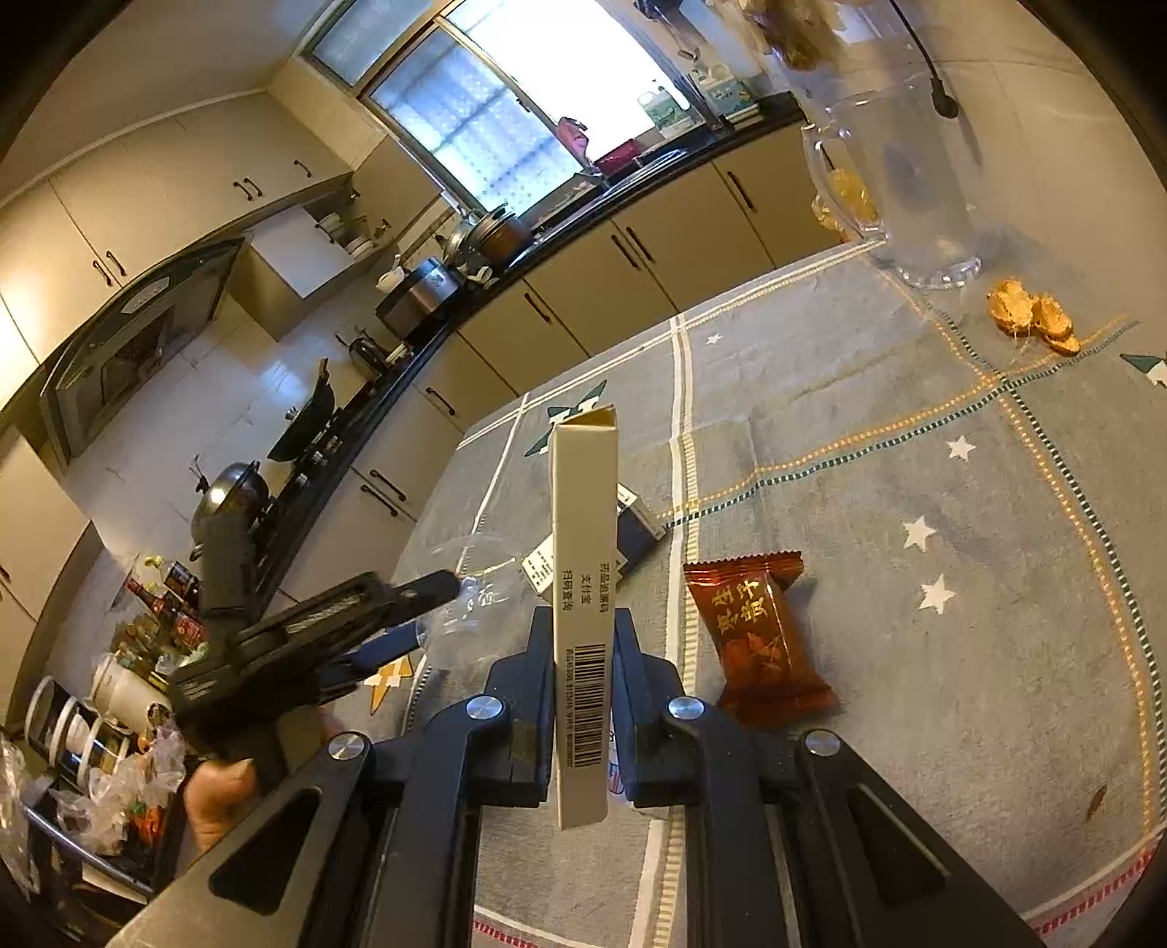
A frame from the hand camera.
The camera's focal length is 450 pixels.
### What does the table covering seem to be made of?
Woven fabric

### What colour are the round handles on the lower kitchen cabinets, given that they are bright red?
They're dark bar handles, not red or round

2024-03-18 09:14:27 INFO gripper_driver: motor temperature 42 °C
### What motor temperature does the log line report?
42 °C

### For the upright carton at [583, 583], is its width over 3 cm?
Nope

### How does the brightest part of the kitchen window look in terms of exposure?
Overexposed, washed out to white

